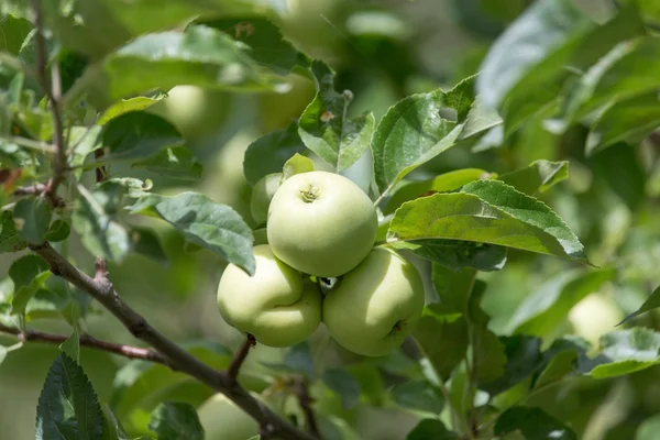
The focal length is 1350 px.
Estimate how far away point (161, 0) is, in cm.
62.5
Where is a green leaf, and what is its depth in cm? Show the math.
Position in the image: (175, 67)
Opposite edges: (67, 94), (281, 78)
Apparent size = √((281 − 67)² + (94 − 78)²) = 215 px
Actual size ≈ 10.0 cm
Depth = focal length × actual size ÷ apparent size = 1350 × 10.0 ÷ 215 = 62.8 cm
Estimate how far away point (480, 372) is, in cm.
89.4
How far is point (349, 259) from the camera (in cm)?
73.9
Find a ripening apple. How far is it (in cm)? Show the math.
Position in the image: (375, 304)
Opposite edges: (343, 345), (407, 262)
Apparent size = √((407 − 343)² + (345 − 262)²) = 105 px
Actual size ≈ 5.8 cm
Depth = focal length × actual size ÷ apparent size = 1350 × 5.8 ÷ 105 = 74.6 cm
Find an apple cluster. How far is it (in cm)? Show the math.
Position in the image: (312, 255)
Opposite edges: (253, 198), (411, 326)
Apparent size = √((411 − 253)² + (326 − 198)²) = 203 px
Actual size ≈ 11.2 cm
Depth = focal length × actual size ÷ apparent size = 1350 × 11.2 ÷ 203 = 74.5 cm
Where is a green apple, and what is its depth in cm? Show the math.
Position in the image: (321, 223)
Opposite edges: (271, 207), (373, 241)
Apparent size = √((373 − 271)² + (241 − 207)²) = 108 px
Actual size ≈ 5.8 cm
Depth = focal length × actual size ÷ apparent size = 1350 × 5.8 ÷ 108 = 72.5 cm
